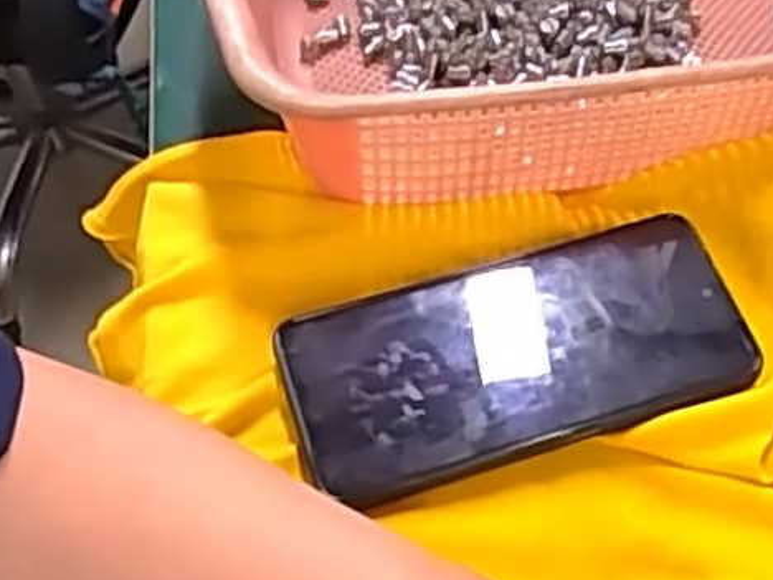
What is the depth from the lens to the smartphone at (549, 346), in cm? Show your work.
Edges: (292, 425), (735, 303)
Physical span parallel to the image plane ≈ 16.2 cm
Apparent span = sqrt((735 - 292)^2 + (425 - 303)^2) = 459 px
Focal length ≈ 1020 px
Distance from the camera = focal length * physical span / apparent span = 1020 * 16.2 / 459 = 36.0 cm
